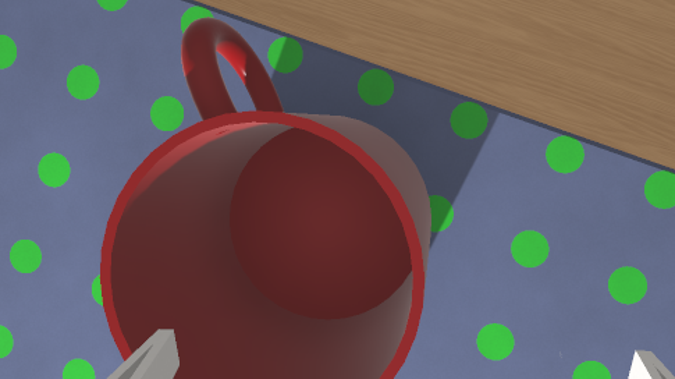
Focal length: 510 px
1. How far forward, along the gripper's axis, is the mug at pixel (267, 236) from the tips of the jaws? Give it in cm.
9.8 cm.
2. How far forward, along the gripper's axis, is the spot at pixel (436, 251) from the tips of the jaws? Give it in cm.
9.6 cm.
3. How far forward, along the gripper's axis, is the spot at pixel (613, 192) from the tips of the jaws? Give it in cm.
10.2 cm.
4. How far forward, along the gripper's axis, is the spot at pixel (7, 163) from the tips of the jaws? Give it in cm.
11.7 cm.
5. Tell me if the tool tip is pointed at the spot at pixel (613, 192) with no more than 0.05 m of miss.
No.
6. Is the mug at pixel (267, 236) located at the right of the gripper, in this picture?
No.
